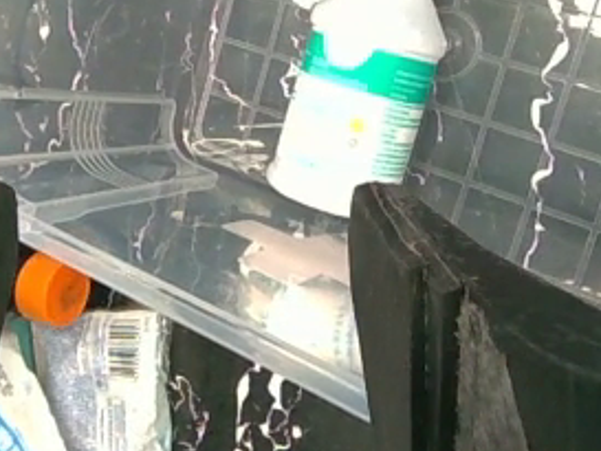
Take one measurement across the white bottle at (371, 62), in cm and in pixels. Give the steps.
Real span ~ 4.2 cm
Edges: (309, 45), (432, 80)
Apparent span = sqrt((432 - 309)**2 + (80 - 45)**2) = 128 px
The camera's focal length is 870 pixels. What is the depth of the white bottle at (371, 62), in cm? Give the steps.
Depth = focal length * real span / apparent span = 870 * 4.2 / 128 = 28.5 cm
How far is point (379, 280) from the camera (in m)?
0.123
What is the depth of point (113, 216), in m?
0.276
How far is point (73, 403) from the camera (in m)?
0.372
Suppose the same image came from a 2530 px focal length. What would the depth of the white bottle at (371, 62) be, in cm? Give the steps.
Depth = focal length * real span / apparent span = 2530 * 4.2 / 128 = 83.0 cm
